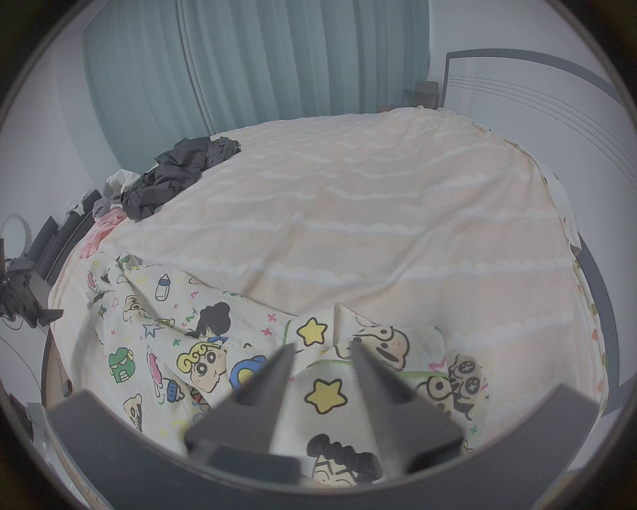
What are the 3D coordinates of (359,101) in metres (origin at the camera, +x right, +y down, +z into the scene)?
(0.314, -1.155, 1.005)

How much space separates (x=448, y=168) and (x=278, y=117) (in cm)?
139.3

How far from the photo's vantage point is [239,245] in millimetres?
227

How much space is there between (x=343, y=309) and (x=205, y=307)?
134mm

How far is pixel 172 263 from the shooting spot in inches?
8.68

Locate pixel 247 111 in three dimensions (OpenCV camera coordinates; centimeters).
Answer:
(-56.5, -114.2, 105.8)

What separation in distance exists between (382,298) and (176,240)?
1.114 ft

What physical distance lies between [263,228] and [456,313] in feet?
0.845

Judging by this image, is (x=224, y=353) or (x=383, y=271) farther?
(x=383, y=271)

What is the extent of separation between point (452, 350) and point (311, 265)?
0.166 m

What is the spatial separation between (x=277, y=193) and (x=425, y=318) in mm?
292

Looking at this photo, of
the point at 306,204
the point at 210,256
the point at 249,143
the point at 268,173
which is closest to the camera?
the point at 210,256

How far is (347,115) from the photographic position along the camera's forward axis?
80.8 centimetres

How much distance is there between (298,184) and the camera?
0.306 metres

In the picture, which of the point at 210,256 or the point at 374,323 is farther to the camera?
the point at 210,256

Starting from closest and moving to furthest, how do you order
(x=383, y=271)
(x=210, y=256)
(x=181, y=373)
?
(x=181, y=373) → (x=383, y=271) → (x=210, y=256)

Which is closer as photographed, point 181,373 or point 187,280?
point 181,373

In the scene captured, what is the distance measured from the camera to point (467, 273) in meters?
0.153

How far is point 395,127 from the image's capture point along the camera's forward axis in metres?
0.401

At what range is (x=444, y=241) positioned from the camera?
0.175 m

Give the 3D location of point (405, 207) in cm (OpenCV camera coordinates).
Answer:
(12.7, -6.9, 22.7)

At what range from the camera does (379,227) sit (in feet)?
0.704

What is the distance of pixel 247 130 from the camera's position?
829 millimetres
